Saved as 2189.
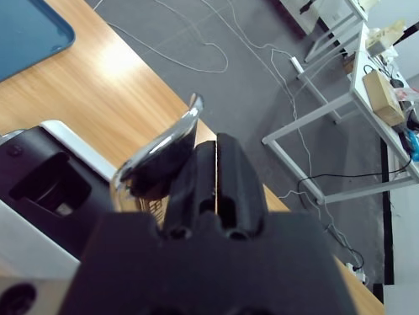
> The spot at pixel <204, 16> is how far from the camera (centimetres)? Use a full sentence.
The image puts the spot at pixel <204, 16> at a depth of 210 cm.
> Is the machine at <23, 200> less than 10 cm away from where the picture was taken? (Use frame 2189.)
No
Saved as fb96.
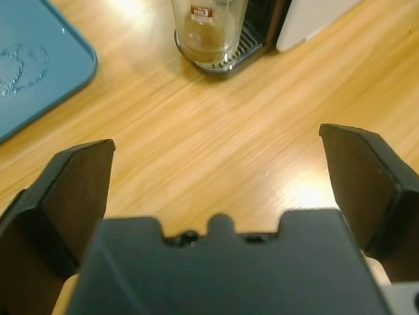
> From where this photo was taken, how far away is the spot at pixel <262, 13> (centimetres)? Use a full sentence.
In camera coordinates, the spot at pixel <262, 13> has a depth of 26 cm.
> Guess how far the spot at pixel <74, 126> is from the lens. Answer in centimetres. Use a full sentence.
The distance from the camera to the spot at pixel <74, 126> is 28 cm.
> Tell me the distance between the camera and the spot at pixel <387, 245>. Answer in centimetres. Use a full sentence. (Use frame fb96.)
The depth of the spot at pixel <387, 245> is 8 cm.
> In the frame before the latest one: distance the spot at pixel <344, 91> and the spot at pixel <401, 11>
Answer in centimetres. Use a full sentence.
From the spot at pixel <344, 91> to the spot at pixel <401, 11> it is 148 cm.
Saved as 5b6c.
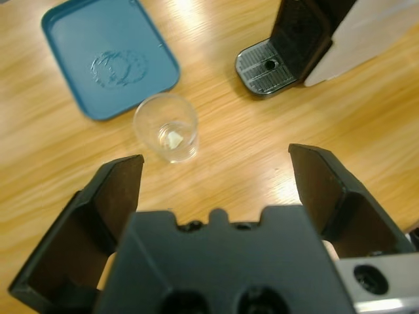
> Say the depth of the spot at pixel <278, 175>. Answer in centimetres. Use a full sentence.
From the viewpoint of this photo, the spot at pixel <278, 175> is 30 cm away.
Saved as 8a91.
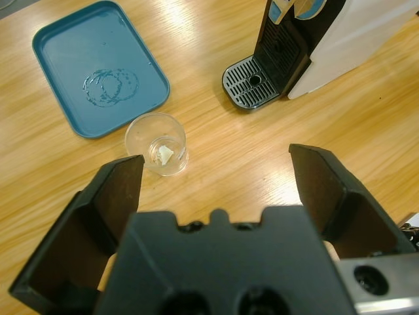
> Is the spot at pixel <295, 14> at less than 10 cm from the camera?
No
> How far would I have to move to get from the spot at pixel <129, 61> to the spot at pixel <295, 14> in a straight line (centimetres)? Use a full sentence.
Taking depth into account, the spot at pixel <129, 61> and the spot at pixel <295, 14> are 27 cm apart.
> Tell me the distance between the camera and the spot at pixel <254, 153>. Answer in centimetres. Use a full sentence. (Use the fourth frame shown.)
By my estimate, the spot at pixel <254, 153> is 33 cm from the camera.
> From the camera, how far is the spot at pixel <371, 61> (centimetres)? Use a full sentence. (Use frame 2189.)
Seen from the camera, the spot at pixel <371, 61> lies at a depth of 188 cm.
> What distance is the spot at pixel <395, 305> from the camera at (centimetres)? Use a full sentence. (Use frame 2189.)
The depth at the spot at pixel <395, 305> is 192 cm.
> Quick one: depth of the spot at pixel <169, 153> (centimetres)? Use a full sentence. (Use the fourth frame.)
The depth at the spot at pixel <169, 153> is 31 cm.
